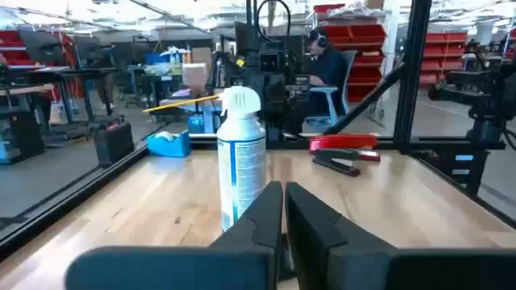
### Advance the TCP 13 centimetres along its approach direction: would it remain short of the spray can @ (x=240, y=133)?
Yes.

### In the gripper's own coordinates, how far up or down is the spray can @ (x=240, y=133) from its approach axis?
3.2 centimetres down.

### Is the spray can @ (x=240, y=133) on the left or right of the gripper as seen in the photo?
Left.

